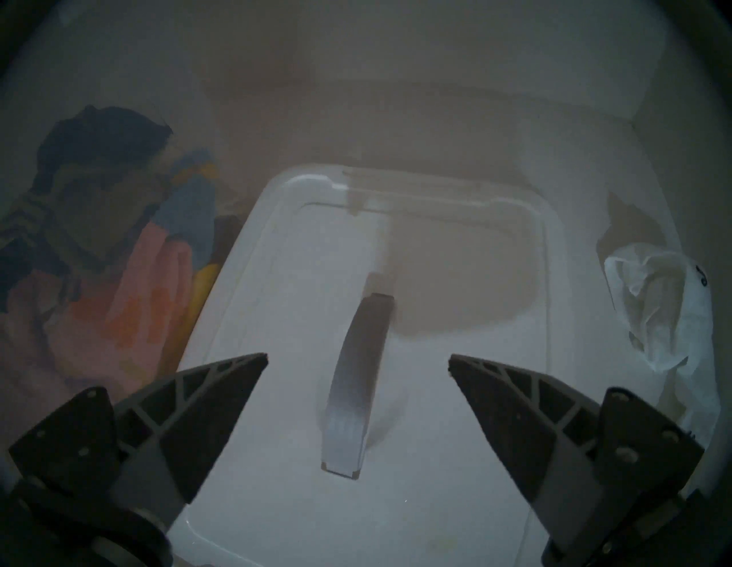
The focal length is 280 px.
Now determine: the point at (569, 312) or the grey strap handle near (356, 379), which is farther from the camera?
The point at (569, 312).
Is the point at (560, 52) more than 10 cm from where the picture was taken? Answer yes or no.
Yes.
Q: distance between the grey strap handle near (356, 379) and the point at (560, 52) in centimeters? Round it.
43 cm.
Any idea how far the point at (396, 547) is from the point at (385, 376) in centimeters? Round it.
11 cm.
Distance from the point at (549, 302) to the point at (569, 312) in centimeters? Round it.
2 cm.
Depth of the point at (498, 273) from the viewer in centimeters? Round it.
23 cm.
